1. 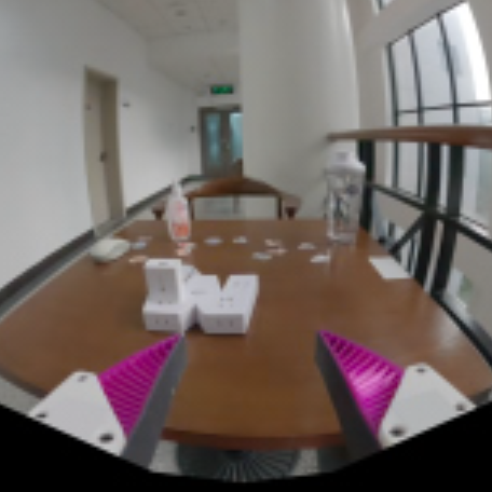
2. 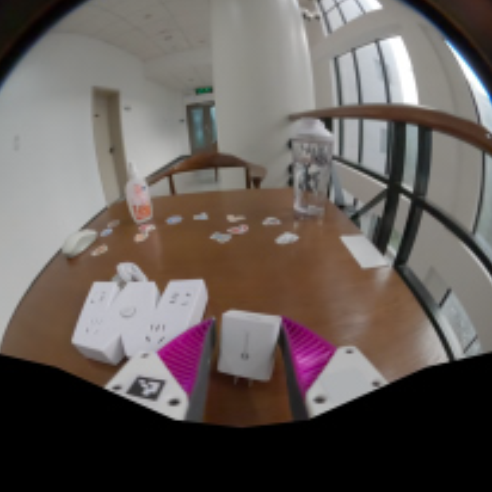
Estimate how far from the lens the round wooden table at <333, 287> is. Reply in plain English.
The scene depth at the round wooden table at <333, 287> is 25.6 cm.
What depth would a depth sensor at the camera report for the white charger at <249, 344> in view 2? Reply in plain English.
The z-distance from the camera to the white charger at <249, 344> in view 2 is 14.0 cm.
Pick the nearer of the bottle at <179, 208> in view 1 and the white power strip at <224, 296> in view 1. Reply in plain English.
From the camera's viewpoint, the closer of the bottle at <179, 208> in view 1 and the white power strip at <224, 296> in view 1 is the white power strip.
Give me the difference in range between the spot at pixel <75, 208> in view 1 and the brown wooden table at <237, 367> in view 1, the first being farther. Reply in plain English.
Relative to the camera, the spot at pixel <75, 208> in view 1 is deeper than the brown wooden table at <237, 367> in view 1 by 244.8 cm.
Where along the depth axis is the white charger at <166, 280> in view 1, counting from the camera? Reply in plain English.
The white charger at <166, 280> in view 1 is at a depth of 34.5 cm.
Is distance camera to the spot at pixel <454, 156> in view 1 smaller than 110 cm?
Yep
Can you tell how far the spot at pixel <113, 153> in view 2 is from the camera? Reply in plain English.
The range from the camera to the spot at pixel <113, 153> in view 2 is 292.4 cm.
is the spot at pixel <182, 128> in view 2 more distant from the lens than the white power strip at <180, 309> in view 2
Yep
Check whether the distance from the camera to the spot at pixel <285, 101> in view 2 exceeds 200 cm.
Nope
